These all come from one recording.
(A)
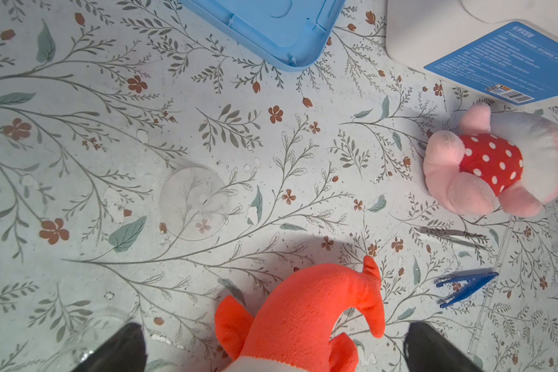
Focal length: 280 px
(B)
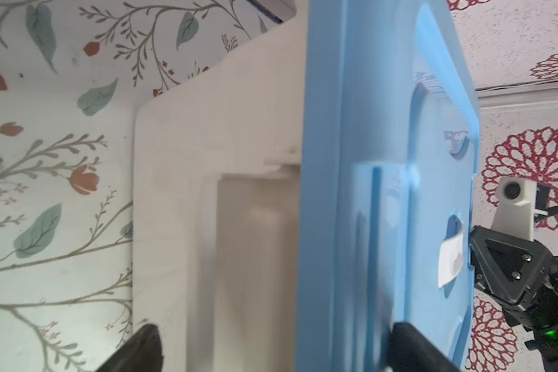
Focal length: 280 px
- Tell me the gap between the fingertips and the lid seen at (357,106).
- My estimate: 75 mm.
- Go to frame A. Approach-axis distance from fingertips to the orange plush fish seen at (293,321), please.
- It's 83 mm.
